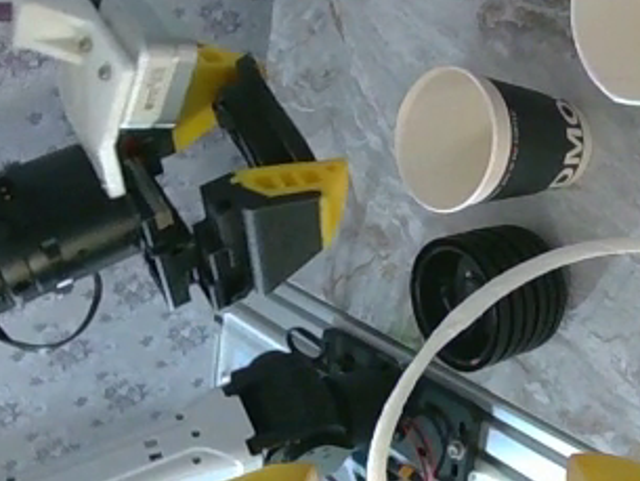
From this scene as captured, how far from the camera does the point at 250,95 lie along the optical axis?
411mm

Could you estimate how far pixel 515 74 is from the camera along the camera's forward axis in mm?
578

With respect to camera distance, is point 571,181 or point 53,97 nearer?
point 571,181

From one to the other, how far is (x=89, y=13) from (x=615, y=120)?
33.5 cm

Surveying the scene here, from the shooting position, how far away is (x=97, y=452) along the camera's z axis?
58.2 cm

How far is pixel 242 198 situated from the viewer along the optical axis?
0.349m

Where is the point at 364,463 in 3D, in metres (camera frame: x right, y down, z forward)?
(0.041, 0.195, 0.735)

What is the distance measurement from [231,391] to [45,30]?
1.164ft

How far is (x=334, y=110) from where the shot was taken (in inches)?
29.93

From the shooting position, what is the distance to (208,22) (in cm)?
86.3

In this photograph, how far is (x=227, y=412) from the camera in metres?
0.607

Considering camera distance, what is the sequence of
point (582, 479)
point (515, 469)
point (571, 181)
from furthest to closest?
point (515, 469) → point (571, 181) → point (582, 479)

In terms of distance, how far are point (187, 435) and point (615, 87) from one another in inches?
15.38

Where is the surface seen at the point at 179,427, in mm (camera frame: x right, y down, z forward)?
(-95, 129, 597)

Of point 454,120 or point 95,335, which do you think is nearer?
point 454,120

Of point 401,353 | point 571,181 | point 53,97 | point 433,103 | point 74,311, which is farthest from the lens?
point 74,311

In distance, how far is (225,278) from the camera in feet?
1.223

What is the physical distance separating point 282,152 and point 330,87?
1.246ft

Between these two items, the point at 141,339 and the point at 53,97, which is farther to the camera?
the point at 141,339

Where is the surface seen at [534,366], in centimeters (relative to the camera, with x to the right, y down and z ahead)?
(15.3, 9.0, 57.6)

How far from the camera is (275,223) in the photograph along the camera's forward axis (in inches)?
14.04

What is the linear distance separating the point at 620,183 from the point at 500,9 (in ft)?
0.547

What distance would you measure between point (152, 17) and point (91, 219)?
0.089m
